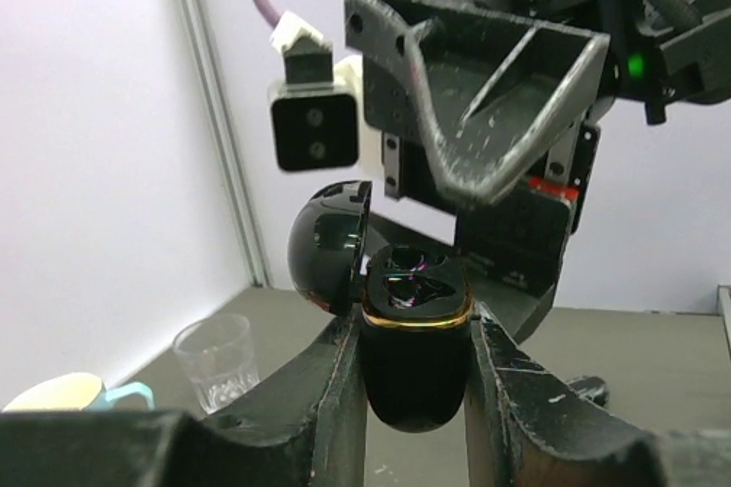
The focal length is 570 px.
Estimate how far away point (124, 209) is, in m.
0.76
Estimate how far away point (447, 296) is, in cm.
11.7
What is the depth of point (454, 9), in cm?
19.6
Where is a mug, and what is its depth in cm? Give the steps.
Pixel: (73, 392)
Opposite edges: (23, 392), (151, 392)
Span in pixels = 151 - 23 = 128 px
Physical span ≈ 11.2 cm
Depth = focal length * physical span / span in pixels = 570 * 11.2 / 128 = 49.9 cm
